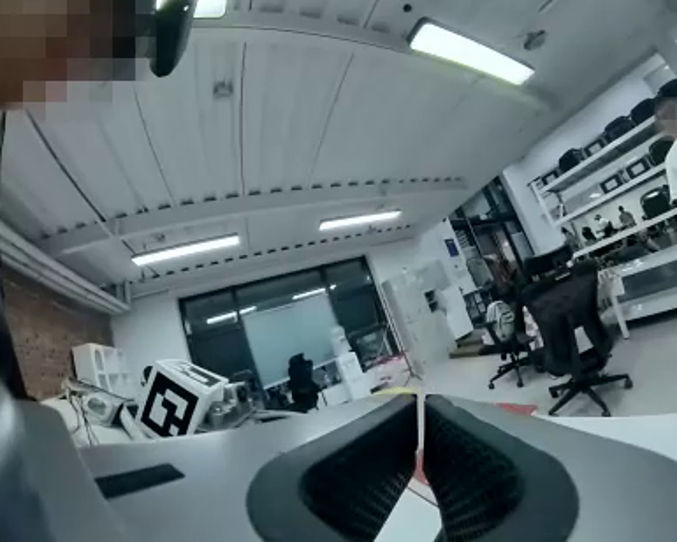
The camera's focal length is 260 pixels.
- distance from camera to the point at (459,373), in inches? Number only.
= 132.4
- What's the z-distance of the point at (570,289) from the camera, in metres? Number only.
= 1.180
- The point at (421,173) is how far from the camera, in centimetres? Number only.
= 357.1
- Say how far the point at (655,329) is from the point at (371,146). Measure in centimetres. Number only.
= 356.8
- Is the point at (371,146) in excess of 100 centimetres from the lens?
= yes
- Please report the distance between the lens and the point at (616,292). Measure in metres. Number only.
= 1.638
